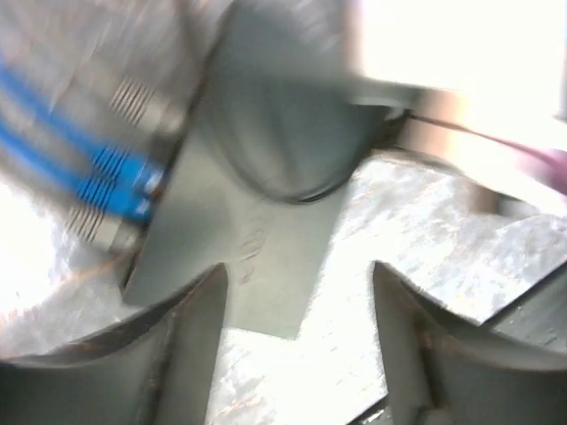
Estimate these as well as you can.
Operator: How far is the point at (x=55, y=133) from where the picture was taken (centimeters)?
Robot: Maybe 19.2 cm.
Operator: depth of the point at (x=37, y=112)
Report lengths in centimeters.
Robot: The depth is 18.8 cm.
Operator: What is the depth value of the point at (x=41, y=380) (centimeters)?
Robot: Looks like 4.6 cm.
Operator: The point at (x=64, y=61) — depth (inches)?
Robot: Maybe 7.5 in.
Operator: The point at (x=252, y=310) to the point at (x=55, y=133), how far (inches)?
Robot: Looks like 5.2 in.
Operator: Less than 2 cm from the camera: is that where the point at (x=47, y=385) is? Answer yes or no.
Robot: No
